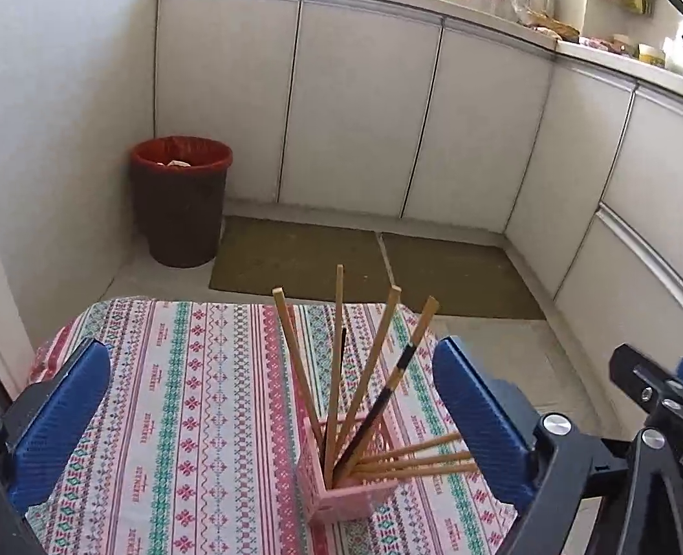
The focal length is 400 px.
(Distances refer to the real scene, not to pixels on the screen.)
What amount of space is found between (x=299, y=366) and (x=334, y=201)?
981 mm

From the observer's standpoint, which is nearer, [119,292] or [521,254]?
[119,292]

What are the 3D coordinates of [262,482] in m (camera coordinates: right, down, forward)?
(-0.071, 0.210, 0.363)

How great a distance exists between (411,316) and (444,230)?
810 millimetres

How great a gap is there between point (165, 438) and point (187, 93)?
0.953 meters

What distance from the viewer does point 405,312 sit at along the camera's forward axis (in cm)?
61.9

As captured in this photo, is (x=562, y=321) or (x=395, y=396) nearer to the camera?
(x=395, y=396)

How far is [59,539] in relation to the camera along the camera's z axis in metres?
0.241

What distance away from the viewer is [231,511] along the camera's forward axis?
32.9cm

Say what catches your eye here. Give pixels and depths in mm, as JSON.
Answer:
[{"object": "cloth-covered table", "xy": [171, 457], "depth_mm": 357}]

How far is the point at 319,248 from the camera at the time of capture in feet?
3.970

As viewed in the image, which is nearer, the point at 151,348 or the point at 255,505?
the point at 255,505

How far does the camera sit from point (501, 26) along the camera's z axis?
0.920 metres

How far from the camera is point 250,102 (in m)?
1.015

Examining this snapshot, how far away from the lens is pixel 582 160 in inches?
36.51

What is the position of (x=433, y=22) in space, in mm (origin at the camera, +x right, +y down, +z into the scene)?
(282, -683, 918)

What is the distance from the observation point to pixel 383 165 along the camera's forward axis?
1.173 metres

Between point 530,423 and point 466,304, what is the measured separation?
108.9cm
